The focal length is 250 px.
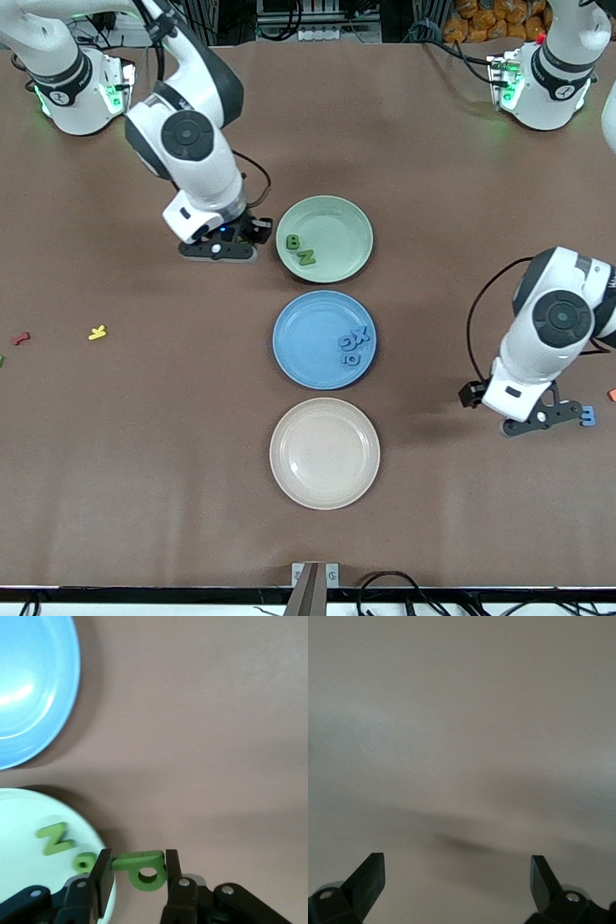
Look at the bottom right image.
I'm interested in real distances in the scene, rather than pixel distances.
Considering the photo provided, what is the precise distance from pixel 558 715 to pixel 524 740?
0.116ft

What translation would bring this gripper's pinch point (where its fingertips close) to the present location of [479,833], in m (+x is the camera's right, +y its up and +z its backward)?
(0.017, 0.008, -0.052)

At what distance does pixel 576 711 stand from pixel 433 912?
216mm

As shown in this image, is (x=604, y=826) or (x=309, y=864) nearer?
(x=604, y=826)

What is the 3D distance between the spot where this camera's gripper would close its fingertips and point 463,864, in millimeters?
58

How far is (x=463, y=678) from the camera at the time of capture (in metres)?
0.213

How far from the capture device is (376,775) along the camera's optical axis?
0.224 metres

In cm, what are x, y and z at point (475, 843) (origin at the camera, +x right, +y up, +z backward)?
(1.2, -6.4, -21.7)

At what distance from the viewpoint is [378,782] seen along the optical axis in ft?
0.734

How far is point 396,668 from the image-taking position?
219 millimetres

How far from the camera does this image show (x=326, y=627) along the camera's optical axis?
0.224 m

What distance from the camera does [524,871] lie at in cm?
21.3

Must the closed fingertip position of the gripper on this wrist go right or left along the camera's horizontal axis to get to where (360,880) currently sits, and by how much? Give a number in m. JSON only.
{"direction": "left", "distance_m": 0.048}

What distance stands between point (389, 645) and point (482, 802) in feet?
0.520

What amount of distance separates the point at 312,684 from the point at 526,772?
20.5 centimetres

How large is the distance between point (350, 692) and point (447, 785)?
0.119m

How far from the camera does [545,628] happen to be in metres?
0.205

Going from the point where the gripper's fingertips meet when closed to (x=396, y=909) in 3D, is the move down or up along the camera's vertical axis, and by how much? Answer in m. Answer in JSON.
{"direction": "down", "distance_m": 0.062}

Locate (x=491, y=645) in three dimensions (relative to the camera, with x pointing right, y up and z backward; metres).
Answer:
(0.025, 0.106, -0.210)

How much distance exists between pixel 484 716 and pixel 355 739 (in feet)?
0.379

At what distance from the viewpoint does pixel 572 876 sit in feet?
0.686

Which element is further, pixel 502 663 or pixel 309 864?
pixel 309 864

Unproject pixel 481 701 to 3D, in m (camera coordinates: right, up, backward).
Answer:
(0.017, 0.059, -0.212)

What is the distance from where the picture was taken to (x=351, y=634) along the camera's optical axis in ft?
0.728
